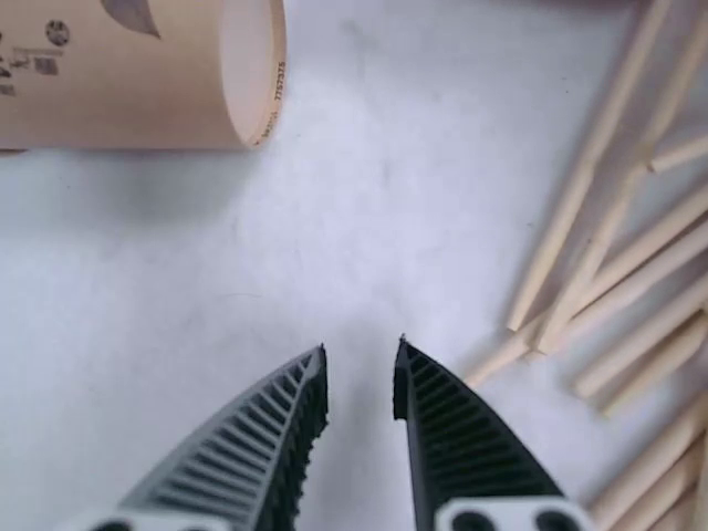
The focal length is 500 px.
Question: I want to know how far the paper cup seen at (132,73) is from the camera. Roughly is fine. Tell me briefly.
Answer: That's 0.13 m.

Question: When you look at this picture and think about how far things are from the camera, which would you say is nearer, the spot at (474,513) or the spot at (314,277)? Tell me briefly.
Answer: The spot at (474,513) is closer.

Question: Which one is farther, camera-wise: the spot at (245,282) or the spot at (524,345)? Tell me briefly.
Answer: The spot at (245,282) sits farther back.

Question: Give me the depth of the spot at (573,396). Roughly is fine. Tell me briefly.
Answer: I'd say 0.16 m.

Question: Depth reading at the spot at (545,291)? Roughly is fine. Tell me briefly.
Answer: The camera is 0.16 m from the spot at (545,291).

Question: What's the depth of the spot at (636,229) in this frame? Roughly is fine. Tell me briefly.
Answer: Close to 0.16 m.

